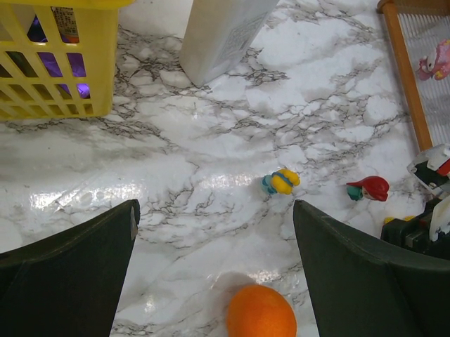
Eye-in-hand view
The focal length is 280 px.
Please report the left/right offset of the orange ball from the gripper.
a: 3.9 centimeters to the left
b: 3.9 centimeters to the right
b: 3.9 centimeters to the right
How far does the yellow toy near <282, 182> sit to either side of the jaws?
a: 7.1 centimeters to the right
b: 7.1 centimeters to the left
a: 7.1 centimeters to the right
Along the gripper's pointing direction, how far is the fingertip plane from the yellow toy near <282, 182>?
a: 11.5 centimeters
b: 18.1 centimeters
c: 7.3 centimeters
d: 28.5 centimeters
a: 11.5 centimeters
